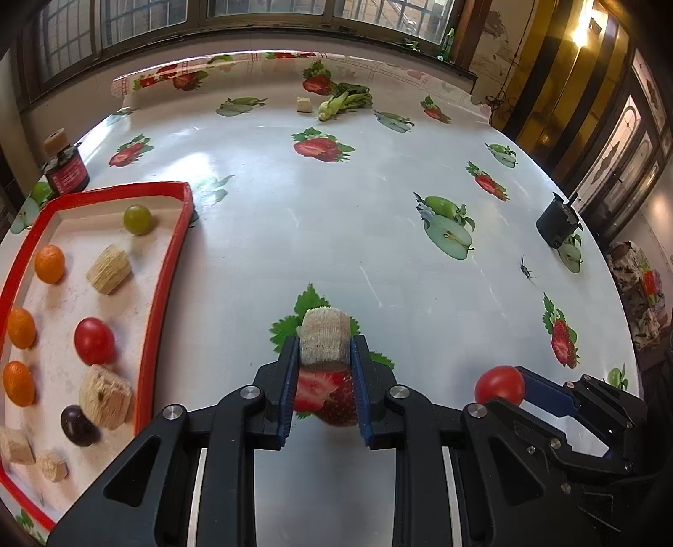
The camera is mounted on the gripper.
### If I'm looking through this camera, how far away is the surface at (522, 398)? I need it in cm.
10.5 centimeters

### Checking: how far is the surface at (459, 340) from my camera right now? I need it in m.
0.176 meters

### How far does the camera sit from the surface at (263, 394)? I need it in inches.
3.0 inches

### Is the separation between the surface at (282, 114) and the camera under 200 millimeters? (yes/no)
No

